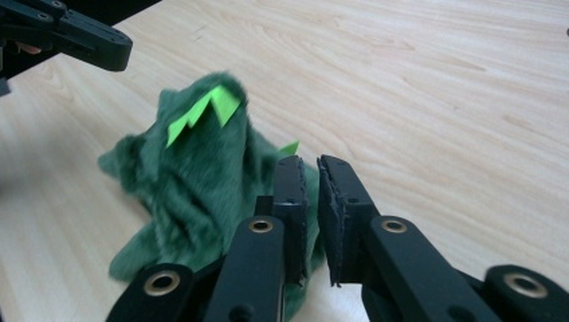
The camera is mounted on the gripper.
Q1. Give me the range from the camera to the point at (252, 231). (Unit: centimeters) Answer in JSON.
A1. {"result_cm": 6.8}

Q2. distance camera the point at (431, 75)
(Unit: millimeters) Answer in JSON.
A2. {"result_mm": 281}

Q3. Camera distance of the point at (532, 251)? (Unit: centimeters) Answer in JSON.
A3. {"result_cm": 17.3}

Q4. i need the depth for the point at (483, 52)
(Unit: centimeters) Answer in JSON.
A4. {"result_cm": 29.1}

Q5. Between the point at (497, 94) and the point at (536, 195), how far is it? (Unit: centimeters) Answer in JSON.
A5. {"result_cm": 10.3}

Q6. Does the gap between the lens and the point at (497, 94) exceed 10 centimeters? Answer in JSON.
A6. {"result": true}

